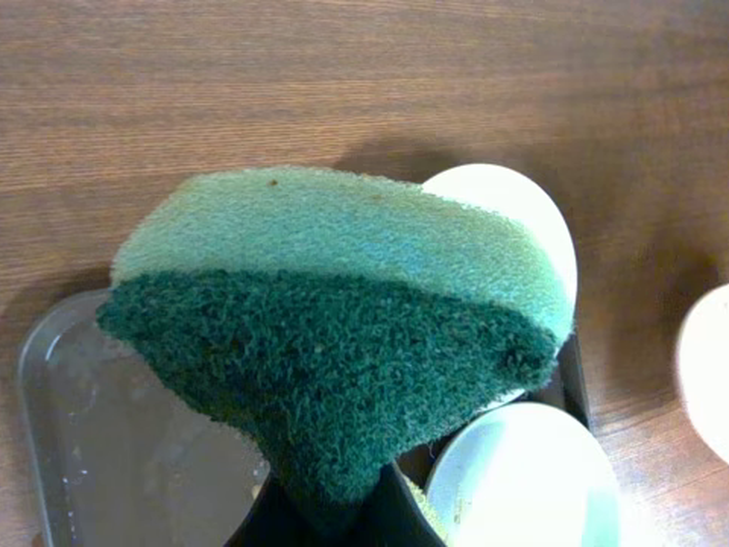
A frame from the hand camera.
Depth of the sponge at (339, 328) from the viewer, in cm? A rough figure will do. 6cm.
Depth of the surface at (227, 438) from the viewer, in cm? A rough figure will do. 33cm.
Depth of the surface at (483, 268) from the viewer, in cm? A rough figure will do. 7cm.
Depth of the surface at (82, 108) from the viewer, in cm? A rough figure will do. 31cm.
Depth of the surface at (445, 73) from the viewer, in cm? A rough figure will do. 42cm.
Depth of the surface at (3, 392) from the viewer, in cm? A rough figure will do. 29cm.
